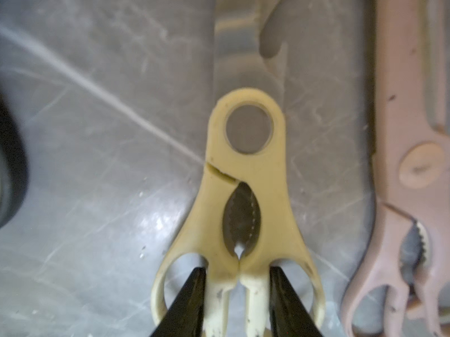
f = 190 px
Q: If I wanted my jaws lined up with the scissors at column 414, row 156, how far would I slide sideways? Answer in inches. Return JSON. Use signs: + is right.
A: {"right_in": 2.7}
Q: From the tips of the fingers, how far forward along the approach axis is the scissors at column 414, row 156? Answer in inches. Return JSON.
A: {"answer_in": 0.2}
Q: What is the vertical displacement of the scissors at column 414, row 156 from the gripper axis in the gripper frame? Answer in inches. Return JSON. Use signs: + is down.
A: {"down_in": -2.3}
